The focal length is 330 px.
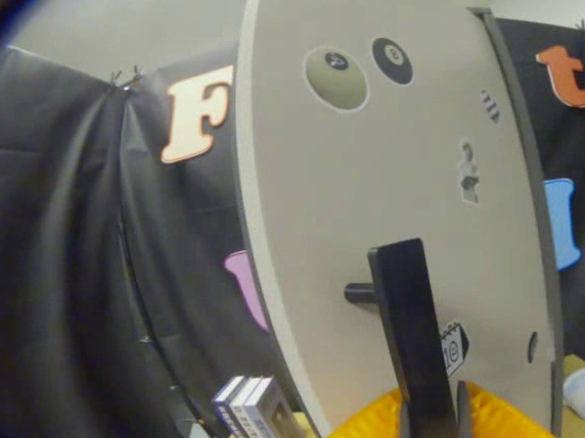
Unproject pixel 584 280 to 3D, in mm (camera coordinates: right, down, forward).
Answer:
(828, 196, 683)

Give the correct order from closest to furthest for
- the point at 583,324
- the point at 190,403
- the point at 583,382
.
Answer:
the point at 583,382, the point at 583,324, the point at 190,403

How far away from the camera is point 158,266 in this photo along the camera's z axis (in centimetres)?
94.9

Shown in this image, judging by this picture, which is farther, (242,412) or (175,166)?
(175,166)

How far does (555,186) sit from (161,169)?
44.96 inches

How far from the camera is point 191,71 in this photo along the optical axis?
941 mm

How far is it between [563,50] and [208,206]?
1.233 metres

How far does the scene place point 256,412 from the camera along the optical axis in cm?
61.0

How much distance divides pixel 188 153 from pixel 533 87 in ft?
3.306

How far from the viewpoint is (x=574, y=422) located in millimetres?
400

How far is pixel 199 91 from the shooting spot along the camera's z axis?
92.2cm

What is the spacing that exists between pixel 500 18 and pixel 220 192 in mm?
1051

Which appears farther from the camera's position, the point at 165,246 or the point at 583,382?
the point at 165,246

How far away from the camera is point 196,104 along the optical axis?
921 millimetres

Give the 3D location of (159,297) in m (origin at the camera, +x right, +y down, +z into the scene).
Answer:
(-0.427, 0.241, 0.945)

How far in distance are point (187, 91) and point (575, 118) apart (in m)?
1.178

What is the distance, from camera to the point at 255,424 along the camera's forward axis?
61.2 cm

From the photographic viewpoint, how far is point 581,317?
674 mm

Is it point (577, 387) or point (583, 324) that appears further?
point (583, 324)

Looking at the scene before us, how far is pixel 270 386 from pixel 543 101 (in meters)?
1.152

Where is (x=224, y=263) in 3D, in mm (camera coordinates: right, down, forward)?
(-192, 131, 908)

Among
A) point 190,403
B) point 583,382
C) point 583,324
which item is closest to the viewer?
point 583,382

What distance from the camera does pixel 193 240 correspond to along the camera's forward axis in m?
0.928
